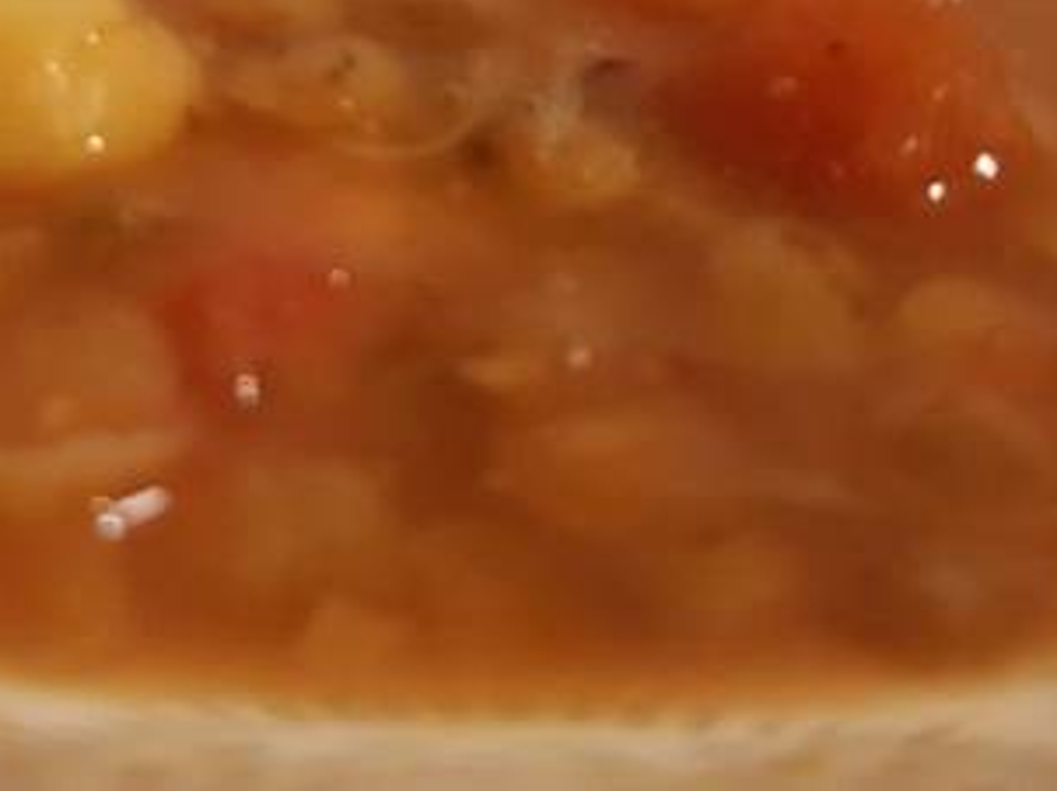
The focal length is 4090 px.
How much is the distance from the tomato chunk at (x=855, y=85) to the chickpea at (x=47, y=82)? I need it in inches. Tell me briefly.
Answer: The 3D distance between the tomato chunk at (x=855, y=85) and the chickpea at (x=47, y=82) comes to 1.4 in.
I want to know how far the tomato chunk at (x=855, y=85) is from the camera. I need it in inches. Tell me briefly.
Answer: Seen from the camera, the tomato chunk at (x=855, y=85) lies at a depth of 7.3 in.
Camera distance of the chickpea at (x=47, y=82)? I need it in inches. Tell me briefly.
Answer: The chickpea at (x=47, y=82) sits 7.3 in from the camera.
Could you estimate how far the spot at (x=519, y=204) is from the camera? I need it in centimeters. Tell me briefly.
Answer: The range from the camera to the spot at (x=519, y=204) is 18.4 cm.
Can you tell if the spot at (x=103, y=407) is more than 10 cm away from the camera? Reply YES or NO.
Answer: YES
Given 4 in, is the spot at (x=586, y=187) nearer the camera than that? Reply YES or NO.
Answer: NO
